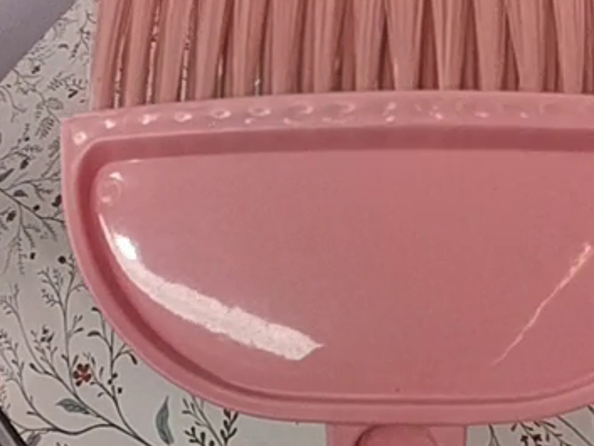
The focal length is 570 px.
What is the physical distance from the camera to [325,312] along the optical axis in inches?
3.45

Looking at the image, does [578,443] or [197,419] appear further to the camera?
[197,419]

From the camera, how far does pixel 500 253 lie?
0.082 meters

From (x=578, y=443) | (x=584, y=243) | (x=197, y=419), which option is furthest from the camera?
(x=197, y=419)

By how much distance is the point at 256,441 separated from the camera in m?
0.289

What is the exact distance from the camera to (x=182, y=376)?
0.092 metres

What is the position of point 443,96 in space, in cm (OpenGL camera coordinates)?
(2.2, 1.9, -8.4)

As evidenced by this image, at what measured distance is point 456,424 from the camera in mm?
82

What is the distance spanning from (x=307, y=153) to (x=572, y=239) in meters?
0.043

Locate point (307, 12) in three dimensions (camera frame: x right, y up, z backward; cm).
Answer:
(0.1, 3.6, -9.5)

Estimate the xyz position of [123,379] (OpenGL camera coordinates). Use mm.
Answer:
(-110, -95, -338)

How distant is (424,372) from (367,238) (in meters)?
0.022

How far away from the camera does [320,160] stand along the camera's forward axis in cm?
9.0

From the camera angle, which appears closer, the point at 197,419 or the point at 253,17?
the point at 253,17

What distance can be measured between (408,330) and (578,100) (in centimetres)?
4.4

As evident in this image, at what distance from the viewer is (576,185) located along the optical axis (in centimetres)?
8.0

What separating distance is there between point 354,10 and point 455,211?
3.8cm

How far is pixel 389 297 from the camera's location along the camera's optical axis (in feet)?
0.280

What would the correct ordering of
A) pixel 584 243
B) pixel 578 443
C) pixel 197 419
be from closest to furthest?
pixel 584 243 → pixel 578 443 → pixel 197 419

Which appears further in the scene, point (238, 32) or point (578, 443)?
point (578, 443)

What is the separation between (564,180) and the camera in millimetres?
80

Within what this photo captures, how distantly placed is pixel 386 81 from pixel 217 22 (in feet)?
0.103
